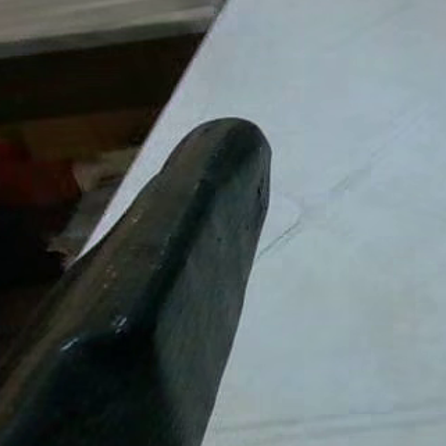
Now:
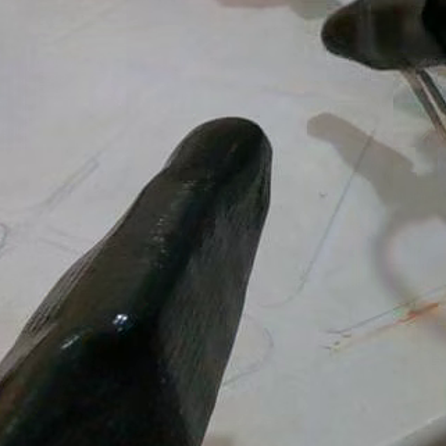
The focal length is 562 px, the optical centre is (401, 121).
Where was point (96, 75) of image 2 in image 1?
[368, 84]
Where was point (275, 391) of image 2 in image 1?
out of view
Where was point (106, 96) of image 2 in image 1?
[377, 105]
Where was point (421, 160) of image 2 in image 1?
out of view
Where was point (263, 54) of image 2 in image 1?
out of view
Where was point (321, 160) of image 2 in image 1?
out of view
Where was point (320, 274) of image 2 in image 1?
out of view
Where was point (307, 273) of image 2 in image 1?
out of view
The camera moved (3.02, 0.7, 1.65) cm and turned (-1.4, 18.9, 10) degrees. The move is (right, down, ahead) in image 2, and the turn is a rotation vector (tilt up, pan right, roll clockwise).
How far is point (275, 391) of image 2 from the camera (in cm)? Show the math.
Match in image 1: out of view, so can't triangulate
Estimated depth ≈ 14.3 cm
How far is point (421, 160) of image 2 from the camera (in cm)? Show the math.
Match in image 1: out of view, so can't triangulate
Estimated depth ≈ 21.9 cm
